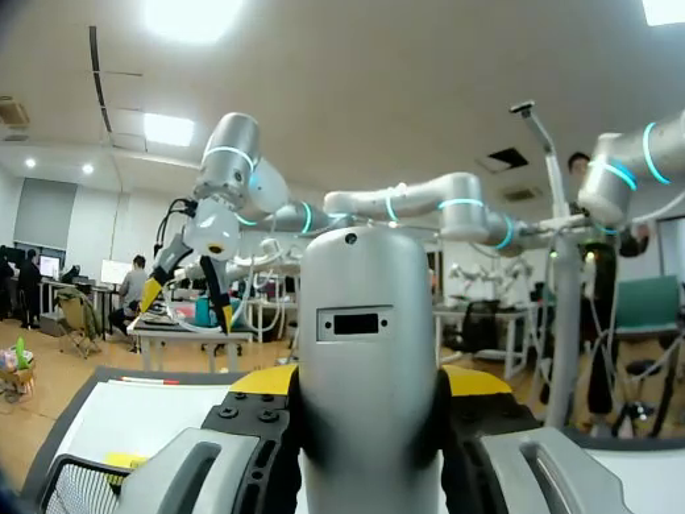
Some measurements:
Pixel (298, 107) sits 2.4 metres from the camera.
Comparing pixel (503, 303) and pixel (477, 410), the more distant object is pixel (503, 303).
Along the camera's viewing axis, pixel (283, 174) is 3.9 metres out.
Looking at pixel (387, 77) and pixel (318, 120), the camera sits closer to pixel (387, 77).
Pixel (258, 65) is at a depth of 1.8 metres.
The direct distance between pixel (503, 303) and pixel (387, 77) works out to 2.7 metres.
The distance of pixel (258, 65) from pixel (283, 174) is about 2.2 metres.
